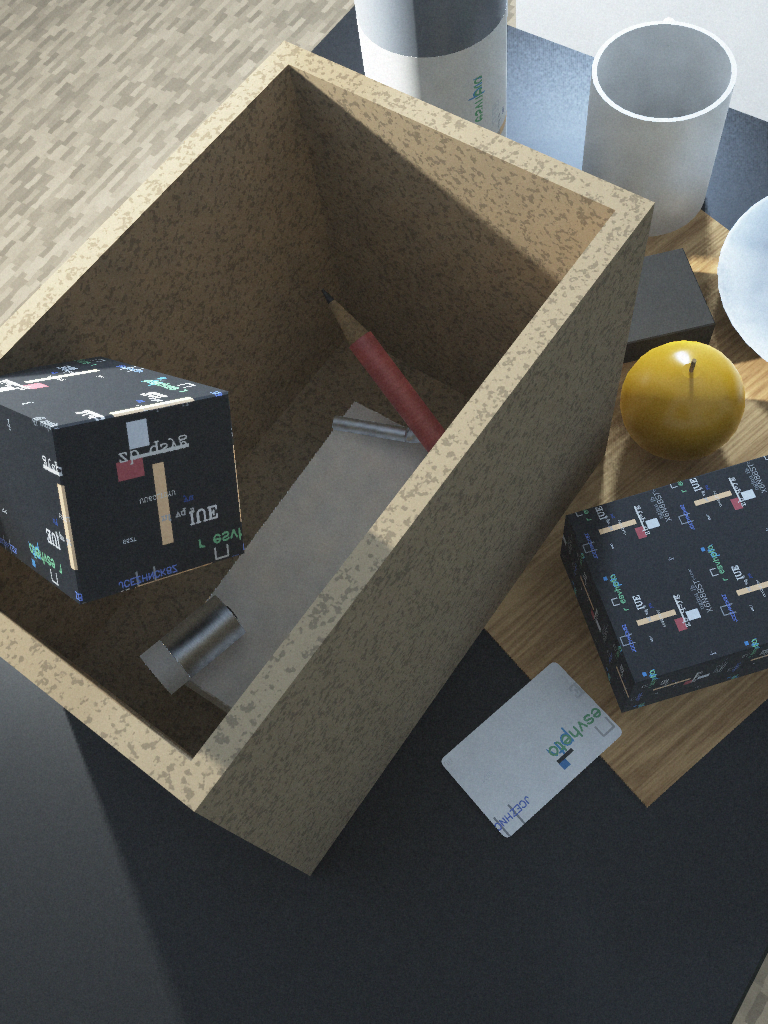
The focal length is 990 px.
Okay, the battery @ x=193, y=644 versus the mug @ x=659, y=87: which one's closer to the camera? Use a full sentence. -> Weighing the battery @ x=193, y=644 against the mug @ x=659, y=87 for camera distance, the nearer is the battery.
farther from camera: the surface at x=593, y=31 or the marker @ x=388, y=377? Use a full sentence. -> In this photo, of the surface at x=593, y=31 and the marker @ x=388, y=377, the more distant one is the surface at x=593, y=31.
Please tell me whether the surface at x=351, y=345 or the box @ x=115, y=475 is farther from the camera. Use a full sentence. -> Of the surface at x=351, y=345 and the box @ x=115, y=475, the one farther from the camera is the surface at x=351, y=345.
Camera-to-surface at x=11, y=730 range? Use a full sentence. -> The distance from the camera to the surface at x=11, y=730 is 22.7in.
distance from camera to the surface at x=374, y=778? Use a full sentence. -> Looking through the camera, the surface at x=374, y=778 is about 21.0in away.
